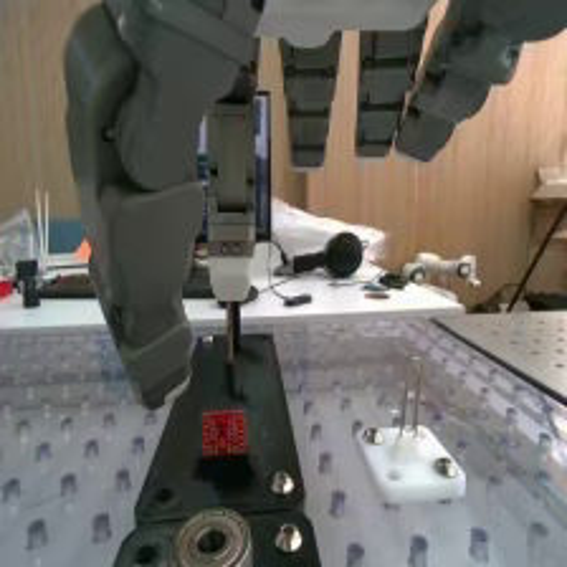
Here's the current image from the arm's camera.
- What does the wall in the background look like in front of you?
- It has a light brown, wood-like finish with a vertical grain.
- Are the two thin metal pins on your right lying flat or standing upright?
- Standing upright
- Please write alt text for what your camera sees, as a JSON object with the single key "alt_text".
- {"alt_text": "A grey robotic hand reaches down over a black fixture holding a small red part, with a white desk in the background."}
- What distance is the white block at (413, 467) from the camera at? Use centimetres.
- Approx. 15.8 centimetres
- Looking at this photo, what's the depth of the spot at (26, 64)? Use centimetres.
- Approx. 241.4 centimetres
- What's the distance from my viewpoint to the spot at (345, 130)? Use centimetres.
- Approx. 253.9 centimetres
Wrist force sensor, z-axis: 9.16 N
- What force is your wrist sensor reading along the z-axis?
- 9.16 N
